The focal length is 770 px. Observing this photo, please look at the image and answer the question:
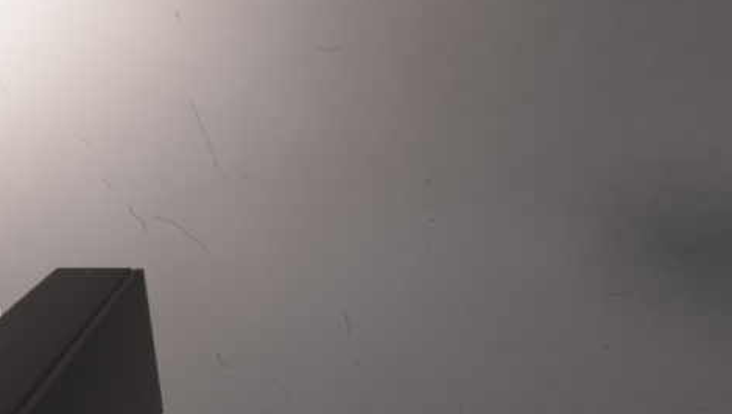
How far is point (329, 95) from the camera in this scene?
0.152 meters

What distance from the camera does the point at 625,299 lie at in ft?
0.540

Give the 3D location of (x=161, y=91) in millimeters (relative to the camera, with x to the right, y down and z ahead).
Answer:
(-40, -23, 154)

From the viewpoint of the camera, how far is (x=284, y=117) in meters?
0.154

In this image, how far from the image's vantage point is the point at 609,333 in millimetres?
168

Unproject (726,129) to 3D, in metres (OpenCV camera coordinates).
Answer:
(0.072, -0.015, 0.149)

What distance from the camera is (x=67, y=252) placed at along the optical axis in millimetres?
168

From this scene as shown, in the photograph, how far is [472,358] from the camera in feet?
0.565

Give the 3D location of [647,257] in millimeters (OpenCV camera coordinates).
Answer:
(60, 11, 161)

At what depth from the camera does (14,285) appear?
0.172 meters

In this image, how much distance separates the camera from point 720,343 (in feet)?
0.548

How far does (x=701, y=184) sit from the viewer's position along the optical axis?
0.505 ft
